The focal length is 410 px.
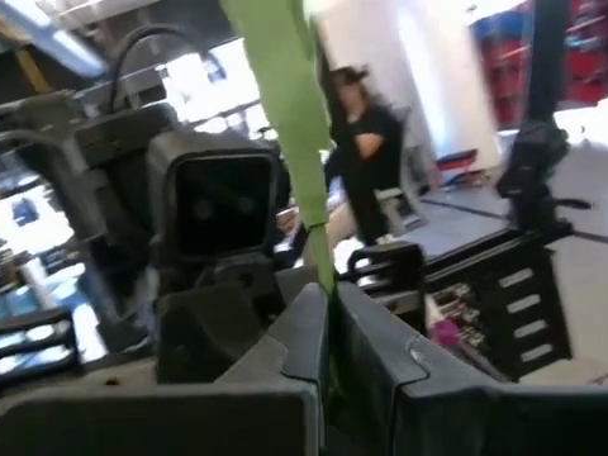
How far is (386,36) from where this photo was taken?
408.3 centimetres

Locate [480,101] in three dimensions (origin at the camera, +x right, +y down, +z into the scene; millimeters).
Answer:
(1659, -1184, 3899)

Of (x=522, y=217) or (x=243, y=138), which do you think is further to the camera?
(x=522, y=217)

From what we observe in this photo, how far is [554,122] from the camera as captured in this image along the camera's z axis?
58.2cm

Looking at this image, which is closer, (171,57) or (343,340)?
(343,340)

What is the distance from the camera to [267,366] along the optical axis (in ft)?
0.21

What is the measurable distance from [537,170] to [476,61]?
12.527 ft

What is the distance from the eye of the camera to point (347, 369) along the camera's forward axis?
0.09 metres

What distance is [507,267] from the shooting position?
1.899 ft

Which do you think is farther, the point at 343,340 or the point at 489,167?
the point at 489,167

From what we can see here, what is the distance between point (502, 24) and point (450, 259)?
159.42 inches

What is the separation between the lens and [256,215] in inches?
6.94

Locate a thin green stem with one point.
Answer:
(286,139)

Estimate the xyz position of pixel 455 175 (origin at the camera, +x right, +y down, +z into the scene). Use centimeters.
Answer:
(151.6, -52.5, 416.1)

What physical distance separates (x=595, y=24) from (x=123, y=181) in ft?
15.40

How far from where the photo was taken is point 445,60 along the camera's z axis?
3940 millimetres

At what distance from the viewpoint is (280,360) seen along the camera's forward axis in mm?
65

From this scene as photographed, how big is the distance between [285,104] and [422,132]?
4.45 meters
